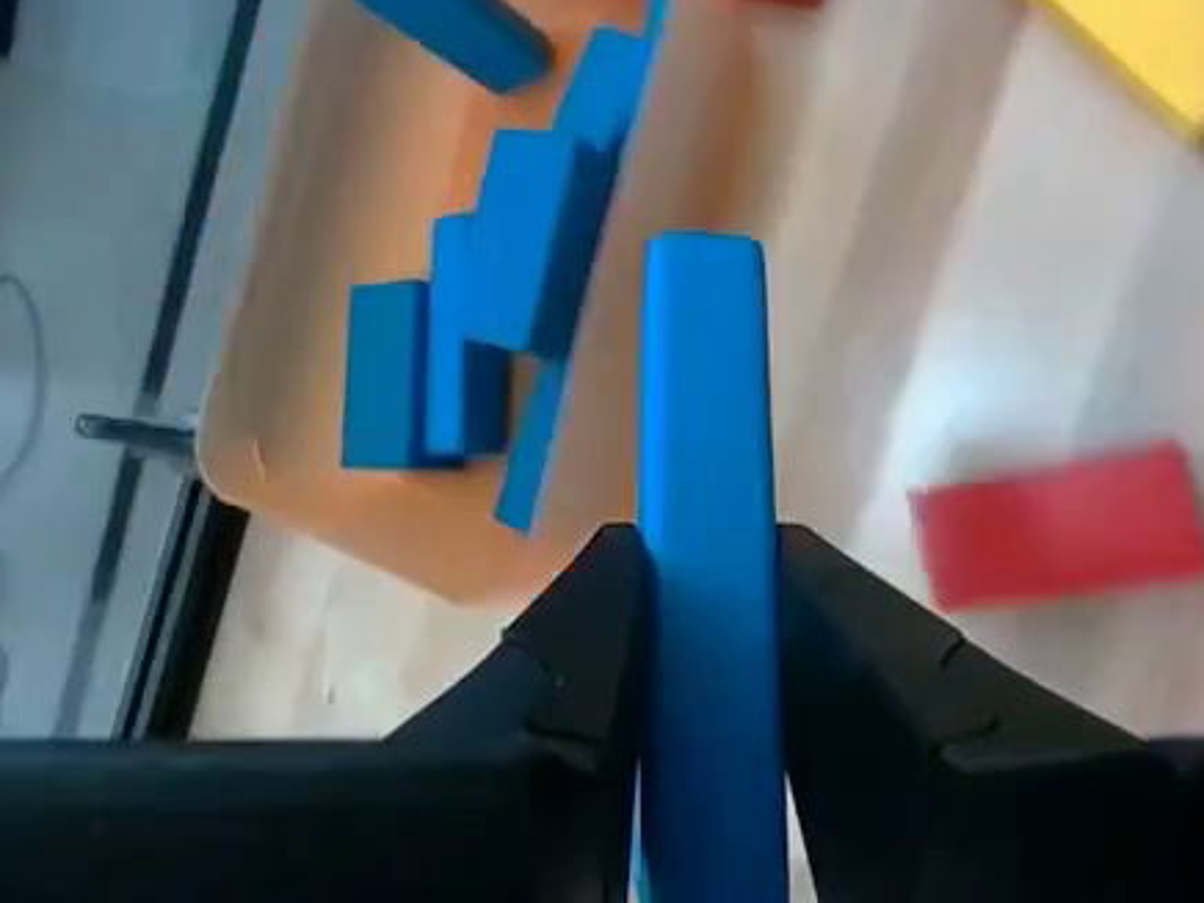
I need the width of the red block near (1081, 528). 2.9 centimeters
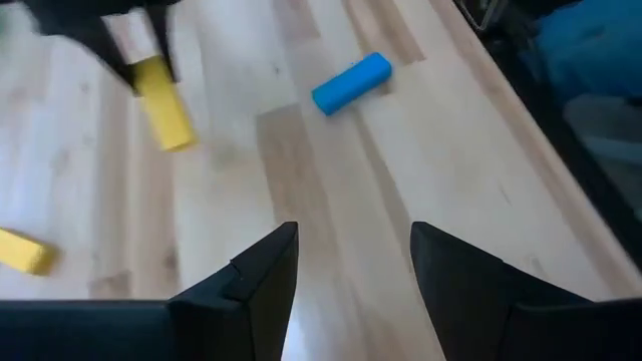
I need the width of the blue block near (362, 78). 2.6 centimeters
